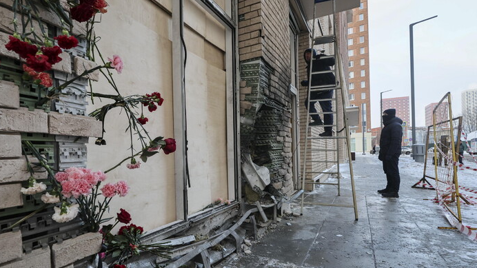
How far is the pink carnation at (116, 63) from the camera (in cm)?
134.3
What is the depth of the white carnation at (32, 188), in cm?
105.9
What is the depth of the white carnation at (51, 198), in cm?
108.9
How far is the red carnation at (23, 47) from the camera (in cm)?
98.3
